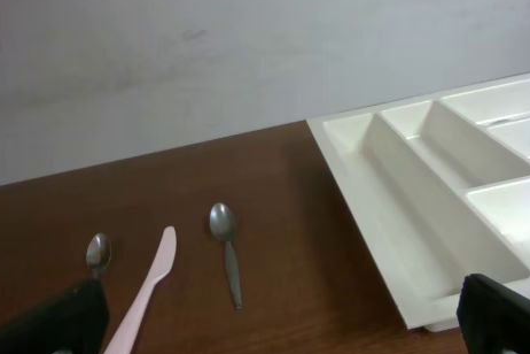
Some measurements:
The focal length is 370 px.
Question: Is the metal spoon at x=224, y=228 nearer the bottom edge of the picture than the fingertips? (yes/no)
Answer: no

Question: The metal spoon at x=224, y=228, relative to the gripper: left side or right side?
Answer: left

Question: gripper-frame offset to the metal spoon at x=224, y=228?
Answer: left 2.5 in, down 6.3 in, forward 9.9 in

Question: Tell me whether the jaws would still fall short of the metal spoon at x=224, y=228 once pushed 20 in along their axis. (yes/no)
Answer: no

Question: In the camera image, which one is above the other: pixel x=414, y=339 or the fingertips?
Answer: the fingertips

